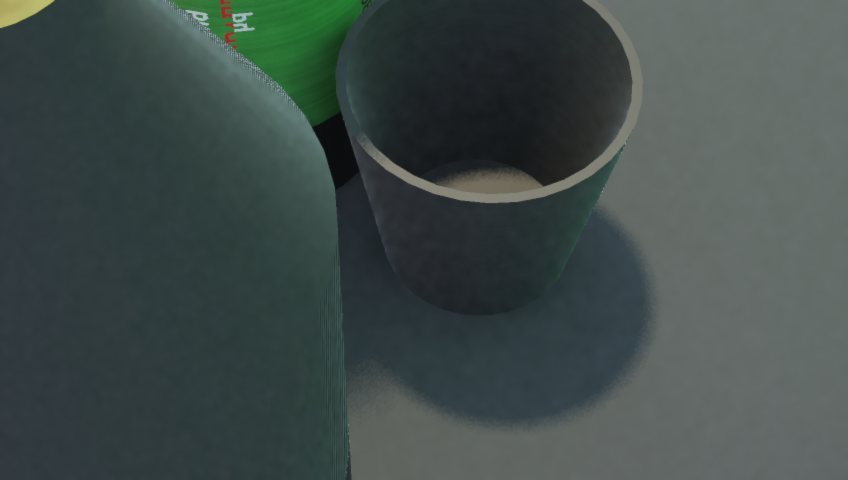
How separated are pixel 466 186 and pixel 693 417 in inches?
4.25

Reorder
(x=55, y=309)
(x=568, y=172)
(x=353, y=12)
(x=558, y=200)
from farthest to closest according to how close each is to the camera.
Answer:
(x=568, y=172)
(x=353, y=12)
(x=558, y=200)
(x=55, y=309)

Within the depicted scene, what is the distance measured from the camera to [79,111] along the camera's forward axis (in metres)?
0.207

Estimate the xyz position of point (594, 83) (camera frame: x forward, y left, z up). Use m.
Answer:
(0.494, -0.052, 0.048)

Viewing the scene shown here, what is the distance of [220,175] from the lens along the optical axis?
22.8 centimetres

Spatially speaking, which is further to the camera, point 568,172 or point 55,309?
point 568,172

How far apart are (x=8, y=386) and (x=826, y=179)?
38.1 cm

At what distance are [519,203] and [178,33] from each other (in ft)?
0.741

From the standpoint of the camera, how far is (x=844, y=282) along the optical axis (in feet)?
1.725

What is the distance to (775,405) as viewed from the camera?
0.501 m

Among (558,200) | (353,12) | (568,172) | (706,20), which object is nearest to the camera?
(558,200)

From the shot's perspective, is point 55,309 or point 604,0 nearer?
point 55,309

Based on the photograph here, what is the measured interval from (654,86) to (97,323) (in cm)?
37.7

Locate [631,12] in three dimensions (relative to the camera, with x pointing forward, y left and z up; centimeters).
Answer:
(58.9, -7.5, 8.2)

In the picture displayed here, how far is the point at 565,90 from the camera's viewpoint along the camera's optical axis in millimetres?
508

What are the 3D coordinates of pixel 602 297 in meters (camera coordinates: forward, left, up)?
(0.521, -0.057, -0.018)

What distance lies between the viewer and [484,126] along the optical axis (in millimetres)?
535

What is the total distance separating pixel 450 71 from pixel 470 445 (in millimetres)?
118

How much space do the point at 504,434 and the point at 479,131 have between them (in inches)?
4.11

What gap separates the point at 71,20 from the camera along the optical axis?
201mm

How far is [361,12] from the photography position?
0.485m

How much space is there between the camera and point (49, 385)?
223 mm

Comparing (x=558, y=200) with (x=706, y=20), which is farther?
(x=706, y=20)
